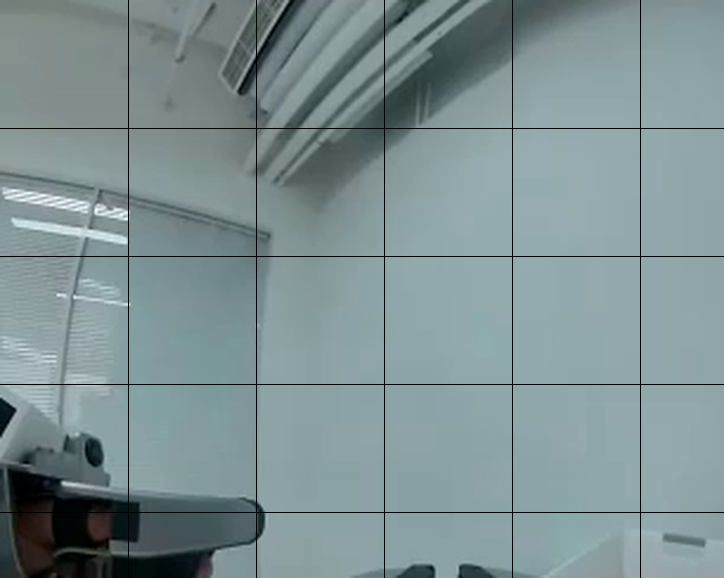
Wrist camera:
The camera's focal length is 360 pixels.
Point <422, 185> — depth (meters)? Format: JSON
{"answer_m": 1.68}
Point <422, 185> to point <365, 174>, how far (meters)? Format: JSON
{"answer_m": 0.60}
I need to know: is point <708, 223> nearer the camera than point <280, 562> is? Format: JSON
{"answer": true}
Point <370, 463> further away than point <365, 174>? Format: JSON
{"answer": false}
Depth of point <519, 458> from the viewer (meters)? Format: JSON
{"answer_m": 0.90}
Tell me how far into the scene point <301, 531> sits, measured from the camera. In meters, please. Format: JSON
{"answer_m": 1.97}
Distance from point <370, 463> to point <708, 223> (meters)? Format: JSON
{"answer_m": 1.53}
